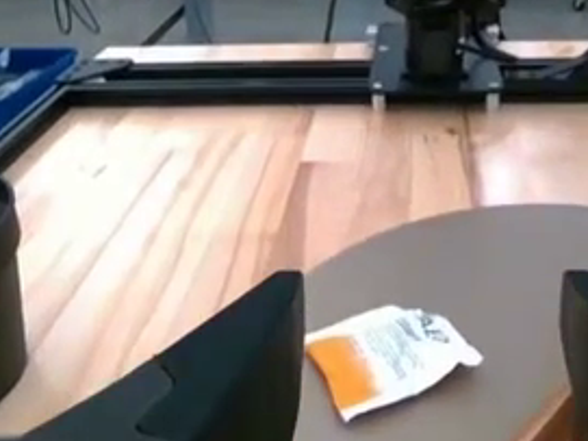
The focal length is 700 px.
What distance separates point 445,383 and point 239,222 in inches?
8.24

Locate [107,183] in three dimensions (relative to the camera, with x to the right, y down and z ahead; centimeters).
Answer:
(-14.7, -3.0, 58.0)

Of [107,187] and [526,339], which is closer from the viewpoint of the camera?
[526,339]

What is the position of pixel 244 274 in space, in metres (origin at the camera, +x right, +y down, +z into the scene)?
(-0.030, 0.034, 0.460)

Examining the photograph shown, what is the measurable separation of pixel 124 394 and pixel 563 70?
0.649 m

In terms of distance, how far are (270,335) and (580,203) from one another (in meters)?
0.461

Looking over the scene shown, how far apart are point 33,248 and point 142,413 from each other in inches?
18.52

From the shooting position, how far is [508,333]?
38.3 cm

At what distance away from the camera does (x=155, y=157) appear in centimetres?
61.2

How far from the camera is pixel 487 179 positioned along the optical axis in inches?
21.13

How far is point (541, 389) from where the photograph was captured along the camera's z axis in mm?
347

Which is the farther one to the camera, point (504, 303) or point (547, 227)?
point (547, 227)

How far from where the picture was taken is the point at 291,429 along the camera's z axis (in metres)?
0.098

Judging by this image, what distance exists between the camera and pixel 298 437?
1.116 ft

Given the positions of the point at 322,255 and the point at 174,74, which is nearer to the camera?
the point at 322,255

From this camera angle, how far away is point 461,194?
51.8cm

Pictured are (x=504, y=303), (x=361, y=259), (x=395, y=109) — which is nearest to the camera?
(x=504, y=303)

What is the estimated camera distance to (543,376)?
1.161ft

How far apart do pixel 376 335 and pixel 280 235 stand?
13.2 cm

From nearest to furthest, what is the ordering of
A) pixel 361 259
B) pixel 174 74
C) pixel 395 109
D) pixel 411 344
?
1. pixel 411 344
2. pixel 361 259
3. pixel 395 109
4. pixel 174 74

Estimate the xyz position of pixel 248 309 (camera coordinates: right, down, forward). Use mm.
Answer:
(-6, 11, 92)

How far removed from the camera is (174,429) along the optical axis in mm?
64

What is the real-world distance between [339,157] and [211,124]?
141 millimetres
